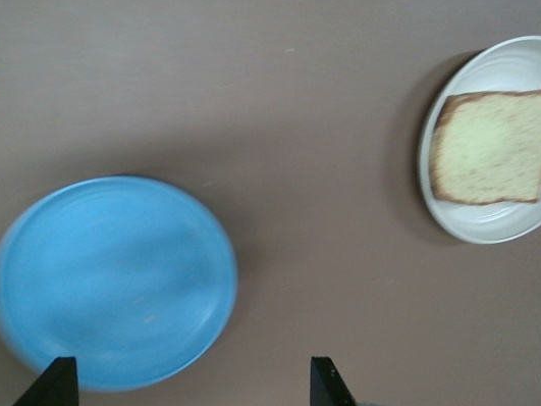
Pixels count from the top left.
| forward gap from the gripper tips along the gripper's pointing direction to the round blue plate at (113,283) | 0.19 metres |
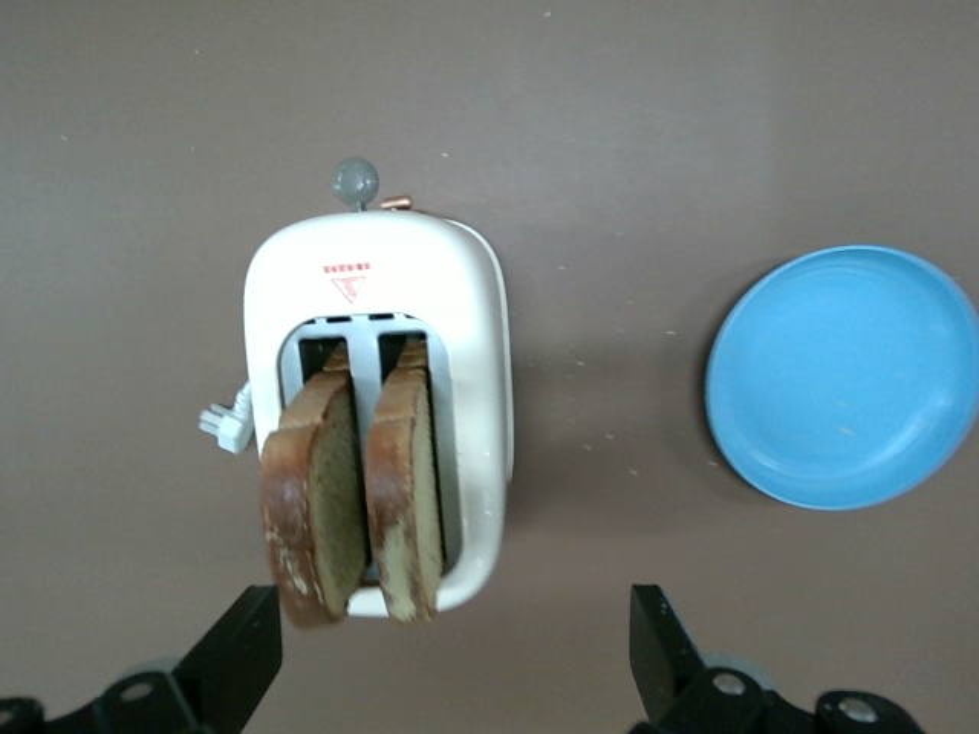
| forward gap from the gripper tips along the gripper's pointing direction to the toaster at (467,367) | 0.14 metres |
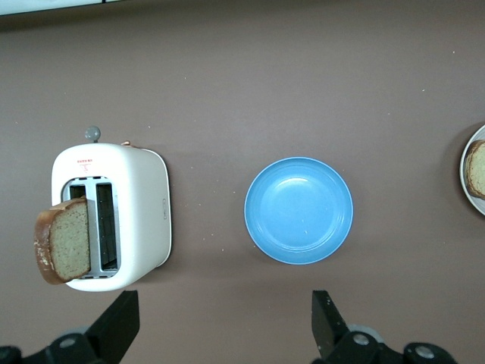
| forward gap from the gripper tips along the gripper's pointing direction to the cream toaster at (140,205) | 0.29 metres |
